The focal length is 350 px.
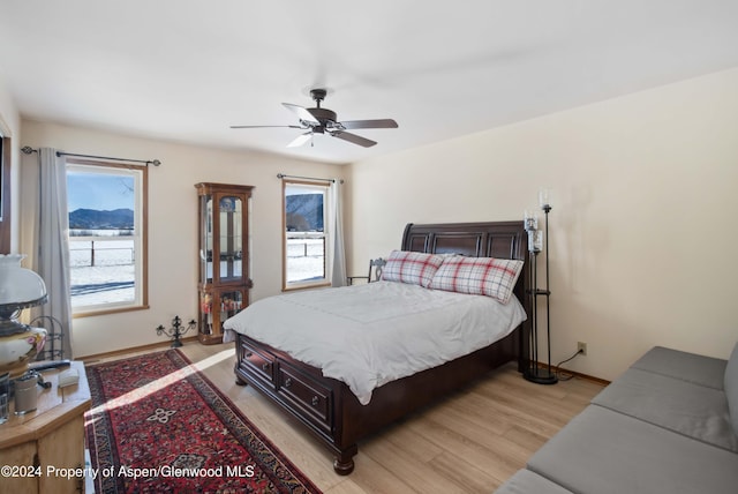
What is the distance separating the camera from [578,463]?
1.33 m

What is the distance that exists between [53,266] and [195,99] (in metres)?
2.23

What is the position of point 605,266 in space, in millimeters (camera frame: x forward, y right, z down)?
(3125, 2101, 169)

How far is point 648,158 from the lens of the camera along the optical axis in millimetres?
2877

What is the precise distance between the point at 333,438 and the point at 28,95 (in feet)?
11.7

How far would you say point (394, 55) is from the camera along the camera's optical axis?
2299mm

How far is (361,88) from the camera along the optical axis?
9.12 ft

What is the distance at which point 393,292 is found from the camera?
350 cm

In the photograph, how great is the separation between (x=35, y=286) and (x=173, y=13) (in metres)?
1.52

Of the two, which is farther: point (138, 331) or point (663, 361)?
point (138, 331)

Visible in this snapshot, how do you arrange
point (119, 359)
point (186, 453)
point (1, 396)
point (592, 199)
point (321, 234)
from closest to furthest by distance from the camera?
point (1, 396) < point (186, 453) < point (592, 199) < point (119, 359) < point (321, 234)

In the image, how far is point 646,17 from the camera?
6.25 ft

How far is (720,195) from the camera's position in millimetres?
2570

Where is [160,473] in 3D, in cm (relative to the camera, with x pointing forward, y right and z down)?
(199, -117, 128)

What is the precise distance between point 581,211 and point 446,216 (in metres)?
1.51

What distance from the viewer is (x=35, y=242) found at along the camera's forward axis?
343 cm

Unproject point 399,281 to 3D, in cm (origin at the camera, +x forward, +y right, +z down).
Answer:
(409, 35, 39)

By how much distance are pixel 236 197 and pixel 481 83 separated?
10.5 ft

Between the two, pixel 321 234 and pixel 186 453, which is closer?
pixel 186 453

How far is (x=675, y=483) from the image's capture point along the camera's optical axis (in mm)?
1221

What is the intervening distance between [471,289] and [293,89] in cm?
235

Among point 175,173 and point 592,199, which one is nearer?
point 592,199

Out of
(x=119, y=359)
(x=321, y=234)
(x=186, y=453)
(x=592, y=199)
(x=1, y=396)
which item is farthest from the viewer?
(x=321, y=234)
